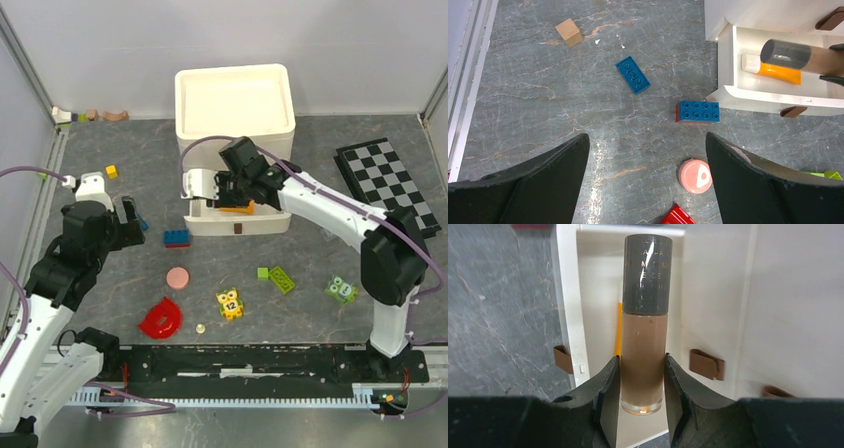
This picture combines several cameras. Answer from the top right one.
[request] I need the approach-axis distance from the fingertips to the wooden cube seen at (569, 32).
(A) 48.6 cm
(B) 23.7 cm
[reply] B
[request] Give the distance from the end effector fingertips to the disc seen at (695, 176).
(A) 21.2 cm
(B) 12.3 cm
[reply] A
[request] Should you shift left or right to be lined up with the stick seen at (803, 56)?
(A) right
(B) left
[reply] A
[request] Hey, is the white cap seen at (751, 63) within 20 cm of your fingertips right now?
(A) Yes
(B) No
[reply] B
[request] How far does the arm still need to advance before the fingertips are even with the stick seen at (803, 56)?
(A) 12.1 cm
(B) 5.8 cm
(C) 8.4 cm
(D) 4.0 cm
[reply] A
[request] How far away is the drawer seen at (765, 99) from the hand's fingertips?
(A) 13.1 cm
(B) 22.9 cm
[reply] B
